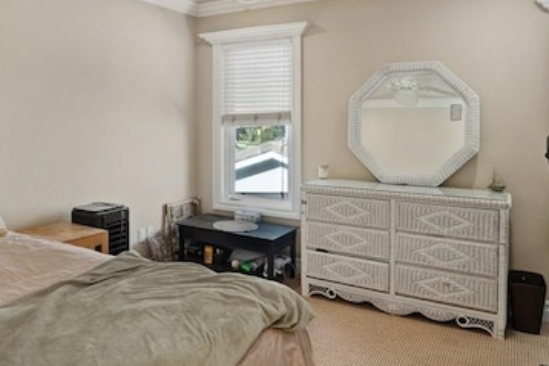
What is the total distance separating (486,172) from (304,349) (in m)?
2.43

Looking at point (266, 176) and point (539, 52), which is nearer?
point (539, 52)

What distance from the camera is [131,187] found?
405 cm

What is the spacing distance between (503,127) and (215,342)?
300cm

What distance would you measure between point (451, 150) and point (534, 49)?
927mm

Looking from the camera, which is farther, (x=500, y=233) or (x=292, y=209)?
(x=292, y=209)

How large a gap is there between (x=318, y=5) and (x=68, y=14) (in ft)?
7.20

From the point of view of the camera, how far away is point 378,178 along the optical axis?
3955 millimetres

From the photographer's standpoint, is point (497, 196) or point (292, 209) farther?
point (292, 209)

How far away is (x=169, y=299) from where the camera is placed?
168cm

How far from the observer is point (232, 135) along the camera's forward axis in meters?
4.69

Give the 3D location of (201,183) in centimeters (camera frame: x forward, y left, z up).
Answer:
(485, 80, 1)

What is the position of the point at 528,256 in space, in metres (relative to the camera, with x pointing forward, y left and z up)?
(3.66, -1.86, -0.52)

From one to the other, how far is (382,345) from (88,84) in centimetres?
293

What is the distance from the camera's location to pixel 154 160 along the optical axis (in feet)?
14.1

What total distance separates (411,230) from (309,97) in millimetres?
1510

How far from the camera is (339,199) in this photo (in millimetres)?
3707

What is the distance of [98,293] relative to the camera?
5.56 feet

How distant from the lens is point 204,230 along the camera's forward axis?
4123mm

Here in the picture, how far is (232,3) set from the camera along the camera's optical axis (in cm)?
435

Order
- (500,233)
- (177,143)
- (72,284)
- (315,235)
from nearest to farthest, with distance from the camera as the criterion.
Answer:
(72,284) < (500,233) < (315,235) < (177,143)

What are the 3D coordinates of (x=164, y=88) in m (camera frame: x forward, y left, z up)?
(4.33, 1.10, 0.95)

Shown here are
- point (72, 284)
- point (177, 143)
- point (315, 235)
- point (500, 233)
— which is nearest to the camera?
point (72, 284)
